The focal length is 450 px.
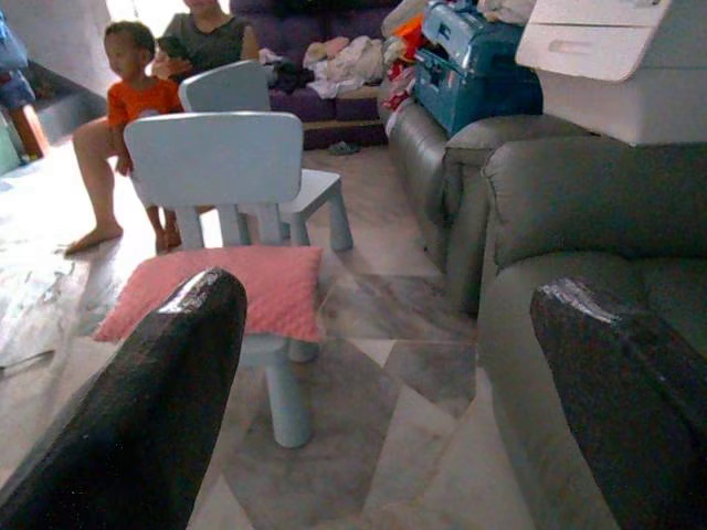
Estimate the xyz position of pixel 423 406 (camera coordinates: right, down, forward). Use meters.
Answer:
(0.159, 0.334, 1.037)

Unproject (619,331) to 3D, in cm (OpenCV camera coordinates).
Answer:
(4.3, 1.1, 7.3)

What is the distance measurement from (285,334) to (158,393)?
775 mm

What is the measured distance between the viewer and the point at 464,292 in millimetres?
1178

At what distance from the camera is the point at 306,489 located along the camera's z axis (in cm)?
89.0

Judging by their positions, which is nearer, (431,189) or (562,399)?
(562,399)

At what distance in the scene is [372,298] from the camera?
53.51 inches

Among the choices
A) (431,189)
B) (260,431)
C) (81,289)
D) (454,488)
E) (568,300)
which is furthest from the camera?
(81,289)

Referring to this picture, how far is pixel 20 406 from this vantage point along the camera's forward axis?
1.083 meters

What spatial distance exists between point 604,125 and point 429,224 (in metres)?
0.543

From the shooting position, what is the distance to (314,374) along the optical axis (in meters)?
1.123

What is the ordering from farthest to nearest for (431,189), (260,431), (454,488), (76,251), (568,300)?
(76,251)
(431,189)
(260,431)
(454,488)
(568,300)

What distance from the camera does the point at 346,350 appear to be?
1.189 m

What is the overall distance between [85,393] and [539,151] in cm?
86.0

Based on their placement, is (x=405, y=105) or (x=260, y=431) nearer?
(x=260, y=431)

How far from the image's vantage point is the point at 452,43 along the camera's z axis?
1.183m

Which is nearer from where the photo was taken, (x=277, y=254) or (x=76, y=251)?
(x=277, y=254)

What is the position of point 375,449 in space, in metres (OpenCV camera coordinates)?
(0.044, 0.397, 0.953)

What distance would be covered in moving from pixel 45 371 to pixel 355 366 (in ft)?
2.620

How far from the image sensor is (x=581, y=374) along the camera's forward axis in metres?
0.084

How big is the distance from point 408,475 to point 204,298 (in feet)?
3.067

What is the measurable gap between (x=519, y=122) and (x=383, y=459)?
2.508 feet

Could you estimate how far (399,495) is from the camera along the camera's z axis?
87.7 cm
